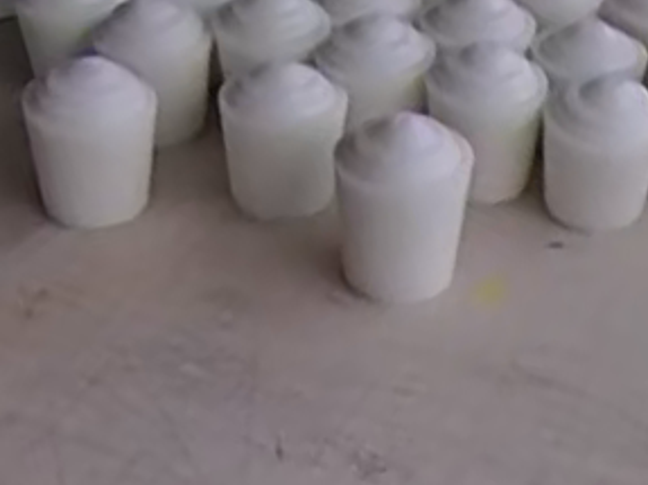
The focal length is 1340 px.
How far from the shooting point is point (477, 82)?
62.0cm

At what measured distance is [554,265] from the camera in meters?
0.613

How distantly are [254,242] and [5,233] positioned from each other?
109 mm

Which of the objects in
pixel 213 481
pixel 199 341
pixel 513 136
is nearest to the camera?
pixel 213 481

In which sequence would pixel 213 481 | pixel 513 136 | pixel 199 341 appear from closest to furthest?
pixel 213 481, pixel 199 341, pixel 513 136

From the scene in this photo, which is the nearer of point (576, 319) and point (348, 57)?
point (576, 319)

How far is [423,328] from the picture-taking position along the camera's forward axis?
57.0 centimetres

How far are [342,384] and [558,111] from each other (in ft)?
0.567

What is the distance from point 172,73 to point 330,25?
3.15 inches

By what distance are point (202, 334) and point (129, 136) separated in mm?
108

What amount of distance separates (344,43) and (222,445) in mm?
221

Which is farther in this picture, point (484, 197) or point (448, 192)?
point (484, 197)

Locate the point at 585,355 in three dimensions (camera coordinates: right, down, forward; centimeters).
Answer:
(10.9, 4.7, 55.5)

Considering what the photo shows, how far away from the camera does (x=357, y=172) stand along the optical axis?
0.548 m

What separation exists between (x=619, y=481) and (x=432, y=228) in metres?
0.138

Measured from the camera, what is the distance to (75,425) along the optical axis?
52.3 centimetres

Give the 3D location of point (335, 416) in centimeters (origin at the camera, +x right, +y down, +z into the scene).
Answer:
(0.5, 6.7, 52.1)

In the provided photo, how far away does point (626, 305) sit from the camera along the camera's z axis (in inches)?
22.87

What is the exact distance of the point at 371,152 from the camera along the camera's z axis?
54.6 cm

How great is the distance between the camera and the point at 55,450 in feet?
1.680

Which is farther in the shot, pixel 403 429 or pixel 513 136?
pixel 513 136

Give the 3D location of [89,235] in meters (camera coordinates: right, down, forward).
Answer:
(-0.106, -0.003, 0.626)

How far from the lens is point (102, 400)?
0.536 metres
